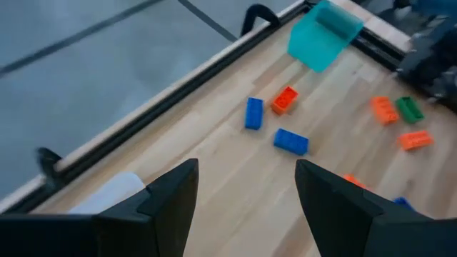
Scanning the image from left to right, is the red-orange block at pixel (283, 102) passed before the green brick at pixel (407, 106)?
a. yes
b. no
Answer:
a. yes
To widen the gap between the black frame rail at pixel (372, 45) and the red-orange block at pixel (283, 102), which way in the picture should the black frame rail at pixel (372, 45) be slid, right or left?
a. left
b. right
Answer:
b. right
If the image were cropped to keep only x >= width / 2, would the green brick at pixel (407, 106) be cut out?
a. yes
b. no
Answer:
b. no
If you convert top-origin pixel y to y-up coordinates using y' = height - y, which has the smaller y', the blue brick at pixel (289, 141) or the red-orange block at pixel (283, 102)?
a. the blue brick
b. the red-orange block
Answer:
a. the blue brick
Would panning the wrist camera slightly left bring the black frame rail at pixel (372, 45) nearer the image centre?
a. yes
b. no
Answer:
b. no
